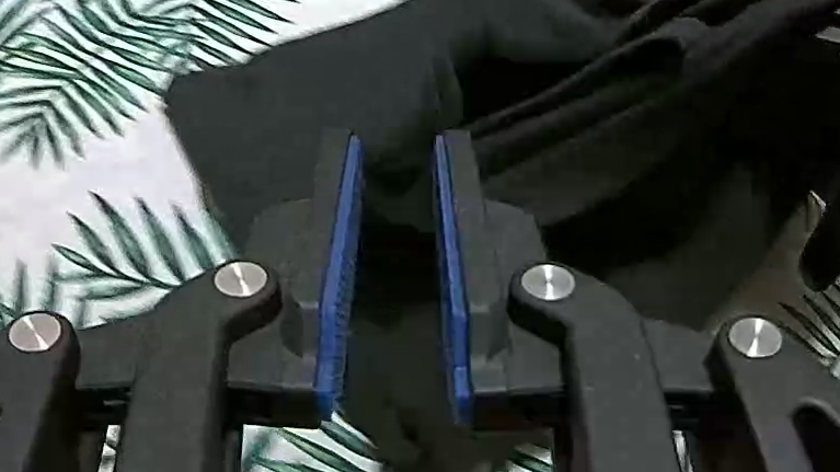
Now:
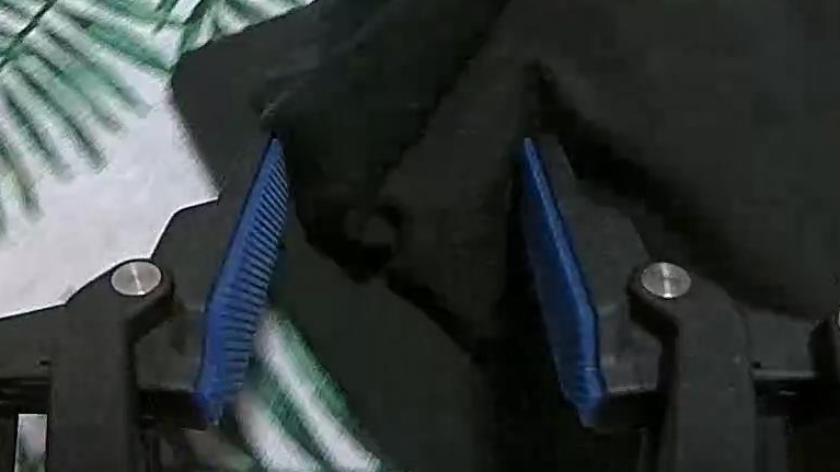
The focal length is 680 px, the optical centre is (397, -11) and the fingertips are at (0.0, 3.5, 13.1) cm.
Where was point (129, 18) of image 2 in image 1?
[140, 66]
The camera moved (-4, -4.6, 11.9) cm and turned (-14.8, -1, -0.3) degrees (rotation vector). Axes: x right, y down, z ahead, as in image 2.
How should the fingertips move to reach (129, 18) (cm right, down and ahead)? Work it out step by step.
In image 1: (140, 66)
Lens distortion: small
Without the rotation = (140, 66) rotated by (14.8, 1, 0.3) degrees = (152, -112)
Shift in y = -112 − 18 = -130 px
Pixels from centre = -112 − (-11) = -101 px
Depth = (focal length × move down − pixels from centre × move ahead) / shift = (680 × (-4.6) − (-101) × 11.9) / (-130) = (-3128 − (-1201.9)) / (-130) = -1926.1 / (-130) = 14.8 cm
Right of the camera ≈ -6.2 cm
Down from the camera ≈ 0.6 cm
Offset = (right, down, depth) − fingertips = (-6.2, 0.6, 14.8) − (0.0, 3.5, 13.1) = (-6.2, -2.9, 1.7) cm
Between the fingers? no
